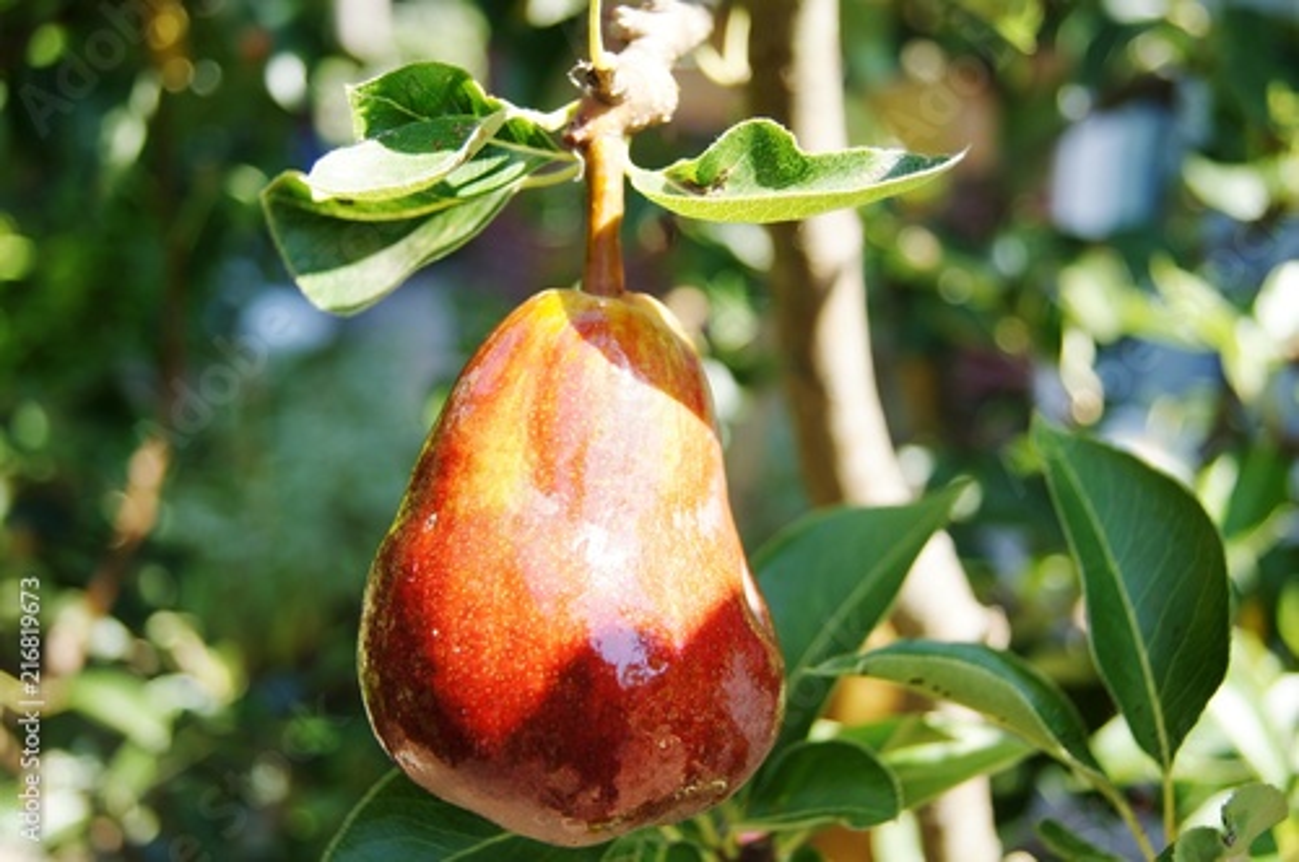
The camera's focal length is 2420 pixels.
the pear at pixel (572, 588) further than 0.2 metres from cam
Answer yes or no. yes
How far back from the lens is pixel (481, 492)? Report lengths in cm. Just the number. 37.3
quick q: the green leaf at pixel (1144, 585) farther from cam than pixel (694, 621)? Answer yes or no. yes
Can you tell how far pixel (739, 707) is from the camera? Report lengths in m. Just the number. 0.379
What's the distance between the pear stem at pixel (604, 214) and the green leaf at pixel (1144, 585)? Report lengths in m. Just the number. 0.154
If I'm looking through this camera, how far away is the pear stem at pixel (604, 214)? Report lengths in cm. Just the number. 38.9
